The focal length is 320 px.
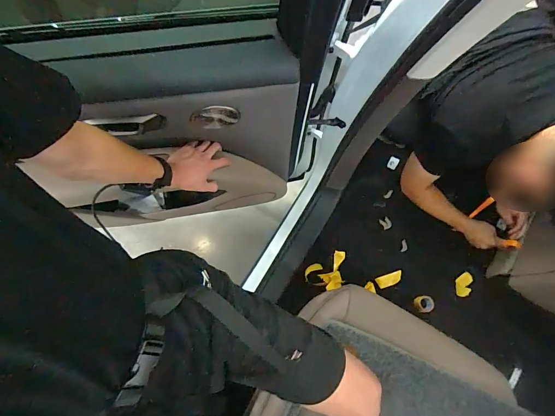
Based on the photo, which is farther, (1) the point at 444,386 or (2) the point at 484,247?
(2) the point at 484,247

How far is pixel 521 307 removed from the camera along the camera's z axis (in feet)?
3.330

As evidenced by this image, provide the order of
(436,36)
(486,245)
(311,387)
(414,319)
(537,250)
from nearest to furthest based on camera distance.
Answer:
(436,36) < (311,387) < (414,319) < (537,250) < (486,245)

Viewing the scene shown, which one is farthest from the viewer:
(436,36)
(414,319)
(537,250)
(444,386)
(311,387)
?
(537,250)

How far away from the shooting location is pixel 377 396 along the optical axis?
60.0 cm

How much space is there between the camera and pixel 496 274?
41.16 inches

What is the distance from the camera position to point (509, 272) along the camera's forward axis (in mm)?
1020

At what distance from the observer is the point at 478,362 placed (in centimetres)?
73.0

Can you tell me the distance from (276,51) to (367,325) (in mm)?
603

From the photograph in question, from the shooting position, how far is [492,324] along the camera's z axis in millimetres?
1061

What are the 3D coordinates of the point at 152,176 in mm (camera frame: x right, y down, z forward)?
(-225, -56, 583)

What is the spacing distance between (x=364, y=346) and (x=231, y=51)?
63.8 centimetres

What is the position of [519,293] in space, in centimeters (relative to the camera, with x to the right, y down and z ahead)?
(76.3, 27.2, 102.3)

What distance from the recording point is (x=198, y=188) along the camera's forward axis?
2.316 feet

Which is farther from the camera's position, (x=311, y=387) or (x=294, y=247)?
(x=294, y=247)

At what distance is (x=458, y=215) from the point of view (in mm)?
1098

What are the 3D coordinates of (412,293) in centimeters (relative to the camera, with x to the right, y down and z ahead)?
(47.5, 30.0, 113.9)

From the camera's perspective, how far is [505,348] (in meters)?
1.042

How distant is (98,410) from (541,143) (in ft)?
3.776

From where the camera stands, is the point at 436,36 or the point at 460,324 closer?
the point at 436,36

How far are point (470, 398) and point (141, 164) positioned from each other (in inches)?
31.55

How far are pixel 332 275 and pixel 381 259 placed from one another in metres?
0.207

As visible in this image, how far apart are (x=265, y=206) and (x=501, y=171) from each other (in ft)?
3.049
